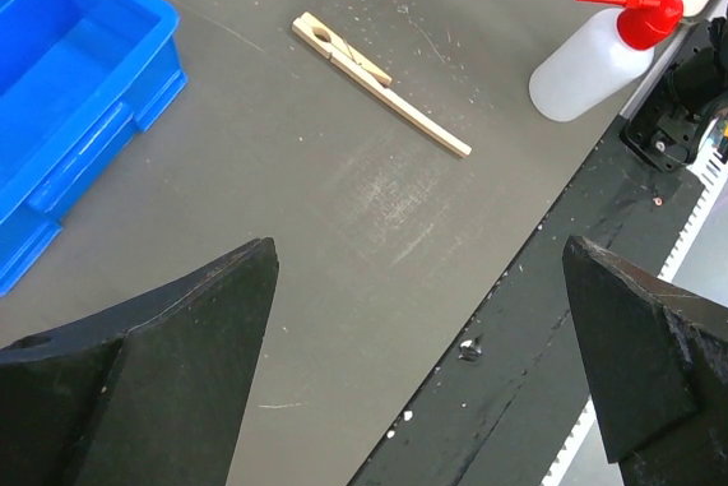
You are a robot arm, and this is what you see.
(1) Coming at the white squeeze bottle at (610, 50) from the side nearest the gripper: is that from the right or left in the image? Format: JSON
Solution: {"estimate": "left"}
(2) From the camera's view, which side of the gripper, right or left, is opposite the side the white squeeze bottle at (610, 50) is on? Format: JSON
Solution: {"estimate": "left"}
